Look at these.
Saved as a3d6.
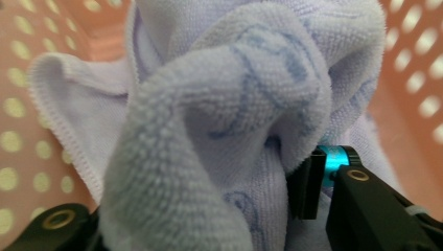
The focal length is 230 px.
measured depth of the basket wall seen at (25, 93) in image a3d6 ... 11 cm
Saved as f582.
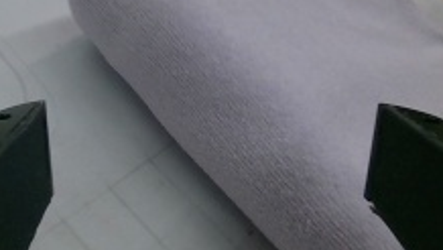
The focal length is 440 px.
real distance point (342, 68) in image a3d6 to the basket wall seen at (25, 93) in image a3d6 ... 14 cm
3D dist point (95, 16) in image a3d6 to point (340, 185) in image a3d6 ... 19 cm
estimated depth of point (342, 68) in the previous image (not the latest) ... 8 cm
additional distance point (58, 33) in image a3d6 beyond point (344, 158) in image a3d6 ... 6 cm
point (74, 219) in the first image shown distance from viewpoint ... 6 cm
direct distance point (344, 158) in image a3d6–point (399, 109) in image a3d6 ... 10 cm
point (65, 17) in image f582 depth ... 19 cm
